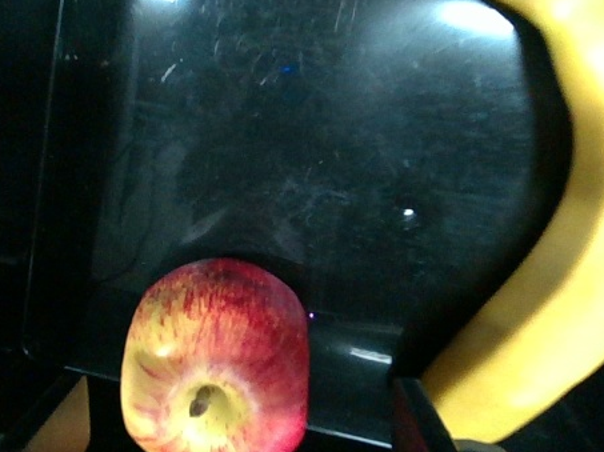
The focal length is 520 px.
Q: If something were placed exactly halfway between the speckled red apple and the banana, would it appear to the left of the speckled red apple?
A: no
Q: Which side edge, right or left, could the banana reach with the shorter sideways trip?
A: right
